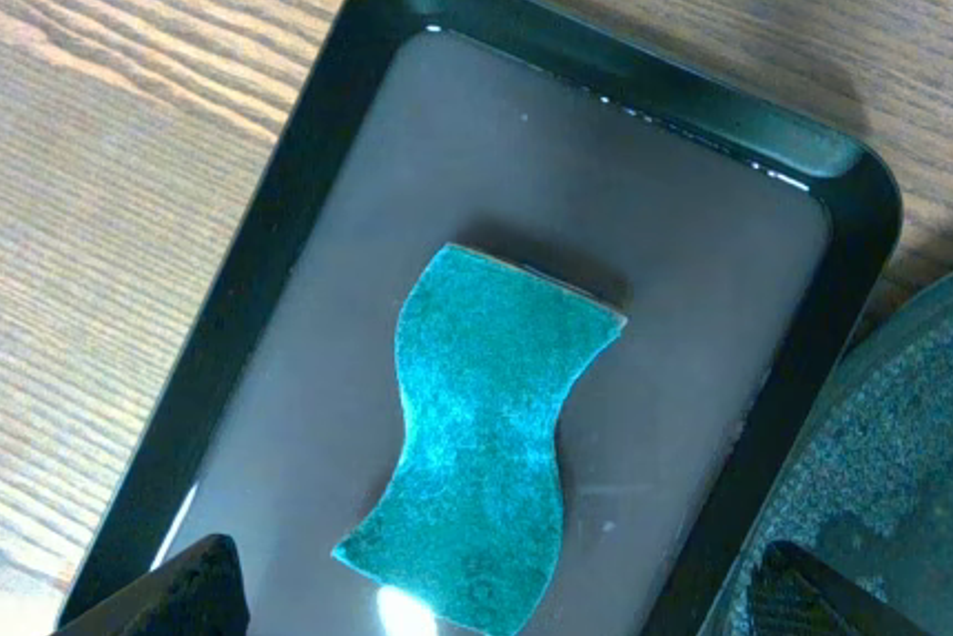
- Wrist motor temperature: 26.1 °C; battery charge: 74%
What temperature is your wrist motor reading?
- My wrist motor is reading 26.1 °C.
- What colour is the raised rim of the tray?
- The tray's rim is very dark, close to black with a greenish tint.
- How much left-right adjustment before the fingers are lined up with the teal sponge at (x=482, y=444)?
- Approximately 0.5 cm left.
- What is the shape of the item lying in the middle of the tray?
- Wavy-sided, with a narrowed middle
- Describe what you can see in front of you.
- A dark rectangular tray with rounded corners sits on a wood-grained surface, with a teal, curvy sponge-like item lying in it. Part of a speckled, dark greenish object with a curved edge is visible at the right. Your two dark gripper fingers show at the bottom corners.
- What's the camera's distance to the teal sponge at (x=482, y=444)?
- Maybe 23.6 cm.
